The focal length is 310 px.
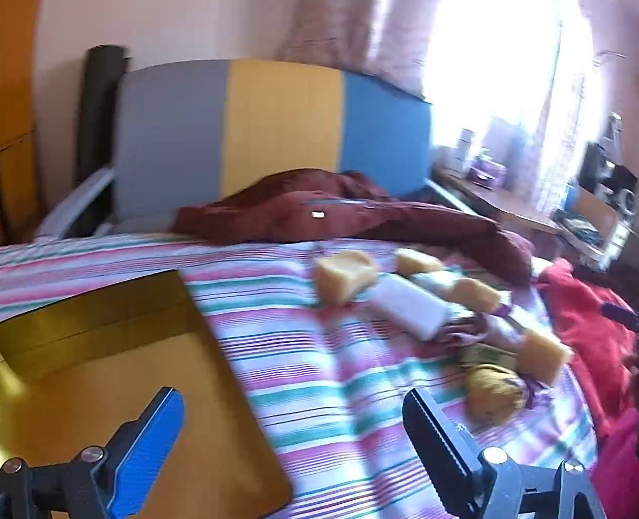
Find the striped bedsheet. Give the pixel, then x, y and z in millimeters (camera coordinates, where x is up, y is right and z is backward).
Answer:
[340, 404], at (-137, 22, -274)

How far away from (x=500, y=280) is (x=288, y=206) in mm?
448

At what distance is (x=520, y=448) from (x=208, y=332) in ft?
1.168

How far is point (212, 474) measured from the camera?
0.189 meters

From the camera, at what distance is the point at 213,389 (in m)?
0.257

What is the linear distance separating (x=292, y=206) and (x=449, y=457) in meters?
0.432

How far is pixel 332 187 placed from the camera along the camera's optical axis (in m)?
0.653

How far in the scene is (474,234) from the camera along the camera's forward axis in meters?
0.586

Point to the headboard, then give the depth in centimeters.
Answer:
[279,129], 93.3 centimeters

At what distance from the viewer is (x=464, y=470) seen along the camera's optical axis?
0.059 meters

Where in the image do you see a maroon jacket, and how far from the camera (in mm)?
(350, 217), 541 mm

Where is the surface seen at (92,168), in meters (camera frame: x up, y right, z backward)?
(0.351, -0.770, -0.846)

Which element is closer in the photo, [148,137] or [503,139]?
[148,137]

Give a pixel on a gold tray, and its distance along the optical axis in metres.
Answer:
[96, 368], 0.250 metres

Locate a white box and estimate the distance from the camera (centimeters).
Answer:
(406, 305), 36.9 centimeters

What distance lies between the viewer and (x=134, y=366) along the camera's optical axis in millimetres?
259

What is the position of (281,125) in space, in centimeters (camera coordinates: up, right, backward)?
(43.1, -11.3, -92.9)

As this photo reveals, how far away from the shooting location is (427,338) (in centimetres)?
34.1

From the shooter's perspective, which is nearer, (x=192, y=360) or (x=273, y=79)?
(x=192, y=360)

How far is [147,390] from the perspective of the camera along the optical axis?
0.240m

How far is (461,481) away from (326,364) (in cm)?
26.4

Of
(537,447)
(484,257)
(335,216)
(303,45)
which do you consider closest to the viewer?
(537,447)
